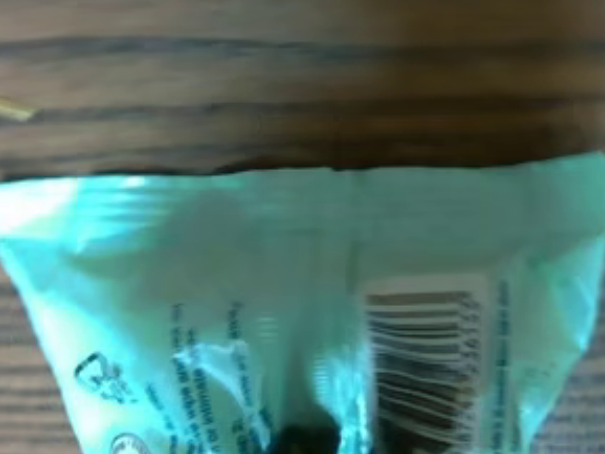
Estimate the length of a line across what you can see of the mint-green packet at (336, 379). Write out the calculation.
Actual size ~ 7.3 cm
Edge pixels: (62, 392), (568, 369)
Size in the image = sqrt((568 - 62)**2 + (392 - 369)**2) = 507 px
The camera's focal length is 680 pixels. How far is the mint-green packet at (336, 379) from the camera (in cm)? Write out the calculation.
Depth = focal length * actual size / size in the image = 680 * 7.3 / 507 = 9.8 cm
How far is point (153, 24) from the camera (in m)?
0.09
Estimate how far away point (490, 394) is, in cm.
9.2
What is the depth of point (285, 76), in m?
0.09
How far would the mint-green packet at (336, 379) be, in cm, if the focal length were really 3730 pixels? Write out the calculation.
Depth = focal length * actual size / size in the image = 3730 * 7.3 / 507 = 53.7 cm
